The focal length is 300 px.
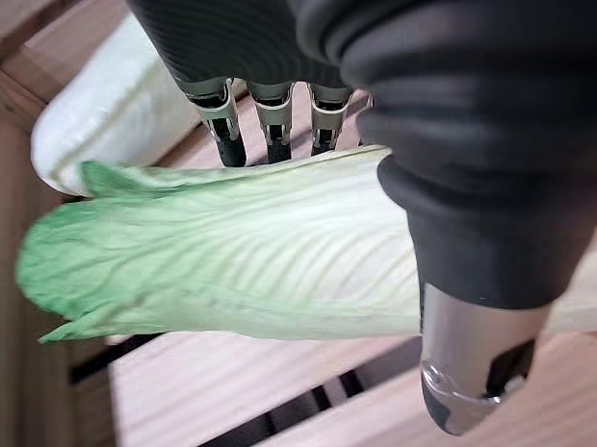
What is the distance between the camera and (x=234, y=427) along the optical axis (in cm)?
17.2

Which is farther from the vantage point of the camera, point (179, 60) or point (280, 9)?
point (179, 60)

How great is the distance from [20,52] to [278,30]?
382mm

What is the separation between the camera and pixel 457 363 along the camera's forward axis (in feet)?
0.226

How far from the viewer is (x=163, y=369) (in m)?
0.203

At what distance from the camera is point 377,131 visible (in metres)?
0.061

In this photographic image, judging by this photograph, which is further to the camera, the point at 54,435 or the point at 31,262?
the point at 54,435

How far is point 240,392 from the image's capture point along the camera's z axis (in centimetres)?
17.9

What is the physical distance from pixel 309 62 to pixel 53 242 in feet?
0.449

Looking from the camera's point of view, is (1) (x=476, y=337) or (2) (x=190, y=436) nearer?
(1) (x=476, y=337)

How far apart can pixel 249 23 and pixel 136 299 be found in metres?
0.111

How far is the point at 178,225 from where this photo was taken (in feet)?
0.432

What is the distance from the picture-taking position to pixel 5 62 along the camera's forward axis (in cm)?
30.4

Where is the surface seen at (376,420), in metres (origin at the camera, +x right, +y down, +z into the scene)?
(0.039, 0.098, 0.145)

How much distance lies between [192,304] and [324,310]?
5.4 cm

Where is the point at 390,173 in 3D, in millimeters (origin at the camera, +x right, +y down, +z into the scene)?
(20, -10, 65)

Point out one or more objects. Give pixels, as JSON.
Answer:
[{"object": "napa cabbage", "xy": [229, 252]}]

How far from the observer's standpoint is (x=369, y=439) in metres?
0.143
